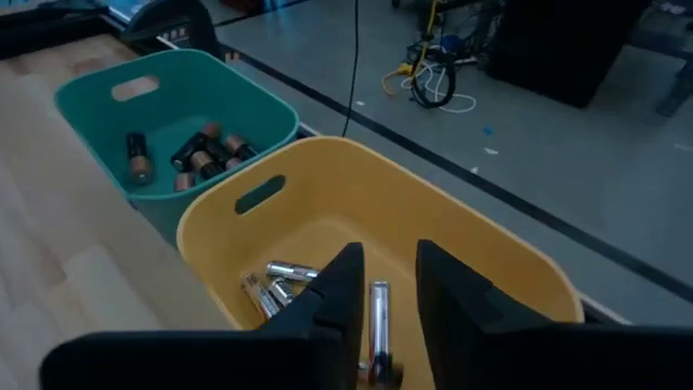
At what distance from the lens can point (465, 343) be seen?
6.6cm

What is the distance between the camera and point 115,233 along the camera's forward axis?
219 mm

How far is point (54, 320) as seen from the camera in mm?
180

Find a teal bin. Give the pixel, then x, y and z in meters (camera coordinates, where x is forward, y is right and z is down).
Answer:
[162,117], at (0.280, -0.149, -0.063)

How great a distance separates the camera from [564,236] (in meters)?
1.279

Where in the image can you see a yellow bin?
(433, 226)

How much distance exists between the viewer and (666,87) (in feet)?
6.898

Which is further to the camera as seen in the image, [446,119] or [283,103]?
[446,119]

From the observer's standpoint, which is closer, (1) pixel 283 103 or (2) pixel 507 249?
(2) pixel 507 249

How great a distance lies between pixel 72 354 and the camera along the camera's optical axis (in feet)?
0.123

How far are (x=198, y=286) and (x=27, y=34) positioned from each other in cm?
40.0

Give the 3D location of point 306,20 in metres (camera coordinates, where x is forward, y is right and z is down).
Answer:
(2.696, -0.327, -1.355)

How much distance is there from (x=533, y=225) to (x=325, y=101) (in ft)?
3.816

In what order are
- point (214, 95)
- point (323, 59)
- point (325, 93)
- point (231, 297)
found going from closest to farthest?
1. point (231, 297)
2. point (214, 95)
3. point (325, 93)
4. point (323, 59)

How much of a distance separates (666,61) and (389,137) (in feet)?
7.004

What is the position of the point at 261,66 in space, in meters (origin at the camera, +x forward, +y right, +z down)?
(2.130, -0.533, -0.787)

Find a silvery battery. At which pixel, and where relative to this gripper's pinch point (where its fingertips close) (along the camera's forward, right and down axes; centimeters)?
(379, 320), offset (5.6, 0.3, 3.9)

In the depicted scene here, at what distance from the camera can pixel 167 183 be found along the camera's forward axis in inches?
9.82

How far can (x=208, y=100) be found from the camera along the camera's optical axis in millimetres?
281

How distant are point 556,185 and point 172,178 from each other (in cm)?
156.8
